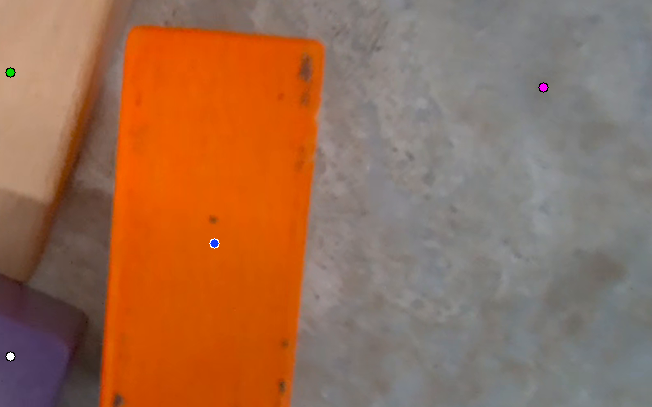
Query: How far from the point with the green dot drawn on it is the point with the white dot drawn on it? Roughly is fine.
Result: 2 inches
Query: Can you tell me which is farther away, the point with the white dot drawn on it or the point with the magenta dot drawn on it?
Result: the point with the magenta dot drawn on it
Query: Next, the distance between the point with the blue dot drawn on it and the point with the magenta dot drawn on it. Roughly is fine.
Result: 3 inches
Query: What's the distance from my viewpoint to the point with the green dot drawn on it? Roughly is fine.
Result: 3 inches
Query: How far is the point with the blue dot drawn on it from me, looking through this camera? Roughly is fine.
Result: 4 inches
